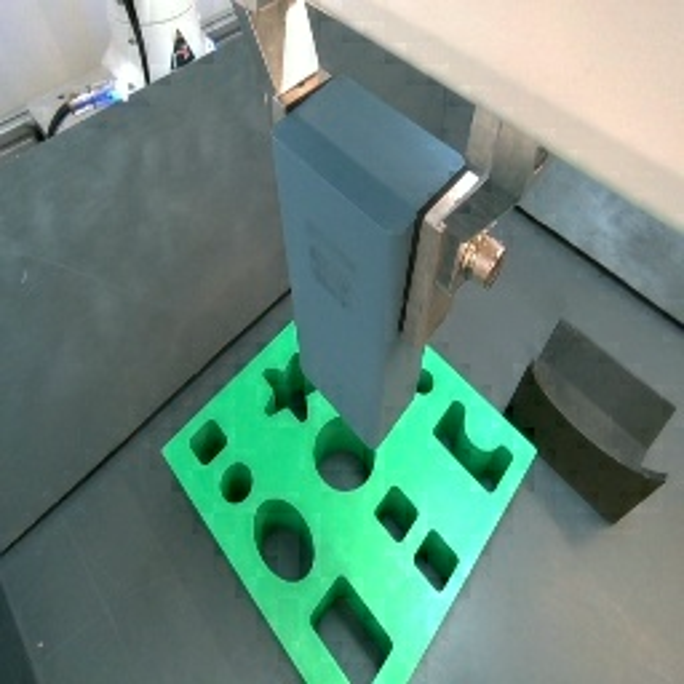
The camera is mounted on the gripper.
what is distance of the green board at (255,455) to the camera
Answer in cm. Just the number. 35.2
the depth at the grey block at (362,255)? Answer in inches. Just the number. 4.7
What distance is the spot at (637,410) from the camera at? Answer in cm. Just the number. 41.1
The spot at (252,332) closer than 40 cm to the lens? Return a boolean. False
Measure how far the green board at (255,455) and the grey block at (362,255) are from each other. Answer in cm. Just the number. 25.9
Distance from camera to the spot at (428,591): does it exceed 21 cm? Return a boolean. True
